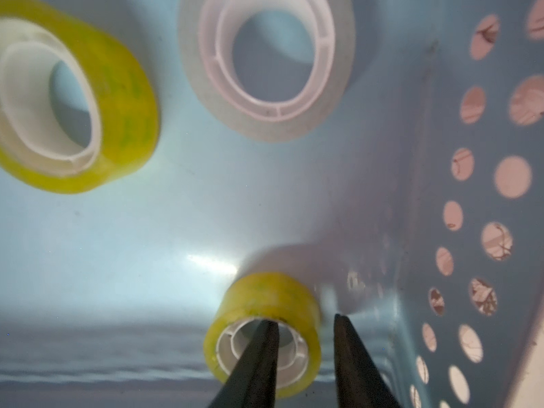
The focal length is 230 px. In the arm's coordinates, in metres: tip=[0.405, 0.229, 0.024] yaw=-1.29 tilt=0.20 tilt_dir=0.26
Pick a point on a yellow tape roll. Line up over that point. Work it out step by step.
Yellow tape roll: at (43, 44)
Where the gripper would land: (307, 331)
Gap right in the picture ≈ -0.071 m
Gap up in the picture ≈ 0.096 m
Picture right, in the arm's axes = (cos(yaw), sin(yaw)) = (cos(-1.29), sin(-1.29)) = (0.277, -0.961)
Picture up, in the arm's axes = (-sin(yaw), cos(yaw)) = (0.961, 0.277)
Move = gap right × picture right + gap up × picture up = -0.071 × (0.277, -0.961) + 0.096 × (0.961, 0.277) = (0.073, 0.095) m
Goal = tip + move = (0.405, 0.229) + (0.073, 0.095) = (0.478, 0.324) m
Length of the move = √(0.073² + 0.095²) = 0.120 m
Lined up before the move (within 0.02 m)? 0.120 ≥ 0.02, so no
